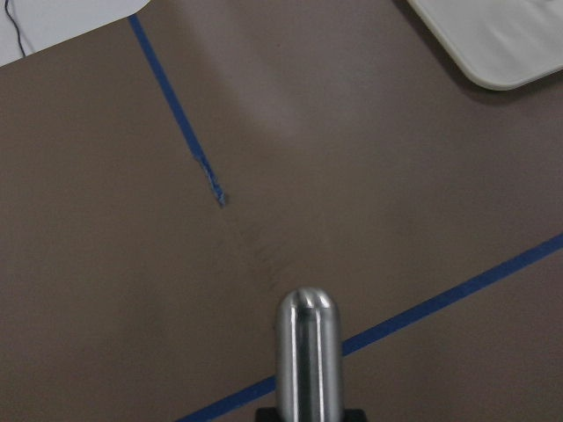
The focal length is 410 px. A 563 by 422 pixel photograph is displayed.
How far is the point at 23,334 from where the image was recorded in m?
0.32

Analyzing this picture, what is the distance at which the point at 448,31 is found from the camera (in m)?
0.40

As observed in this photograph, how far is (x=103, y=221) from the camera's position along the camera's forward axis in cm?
35.2

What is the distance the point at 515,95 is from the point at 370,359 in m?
0.27

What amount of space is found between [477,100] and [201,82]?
0.26 meters

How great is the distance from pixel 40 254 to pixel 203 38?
0.842 ft

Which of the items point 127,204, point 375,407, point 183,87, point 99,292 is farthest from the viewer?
point 183,87

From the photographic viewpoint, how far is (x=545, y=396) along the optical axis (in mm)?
282

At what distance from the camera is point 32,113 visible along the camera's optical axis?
0.40 m

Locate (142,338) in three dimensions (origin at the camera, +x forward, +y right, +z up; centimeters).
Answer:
(31.4, -10.7, -9.6)

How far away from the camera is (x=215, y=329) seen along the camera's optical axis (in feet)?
1.03

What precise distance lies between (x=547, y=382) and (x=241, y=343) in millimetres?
219

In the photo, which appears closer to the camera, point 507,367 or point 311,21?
point 507,367

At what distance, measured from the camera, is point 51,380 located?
1.008 ft

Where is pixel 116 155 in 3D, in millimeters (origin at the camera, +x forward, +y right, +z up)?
(375, -151, 53)

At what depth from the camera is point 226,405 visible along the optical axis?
29.3cm

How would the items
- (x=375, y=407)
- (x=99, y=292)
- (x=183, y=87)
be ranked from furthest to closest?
1. (x=183, y=87)
2. (x=99, y=292)
3. (x=375, y=407)

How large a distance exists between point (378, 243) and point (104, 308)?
0.22m

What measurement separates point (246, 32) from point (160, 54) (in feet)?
0.30

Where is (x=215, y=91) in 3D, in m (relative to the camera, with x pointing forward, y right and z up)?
(0.392, -0.064, 0.117)

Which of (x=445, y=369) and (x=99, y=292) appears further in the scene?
(x=99, y=292)

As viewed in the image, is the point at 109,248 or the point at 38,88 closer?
the point at 109,248

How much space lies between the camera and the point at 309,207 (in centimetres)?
34.4
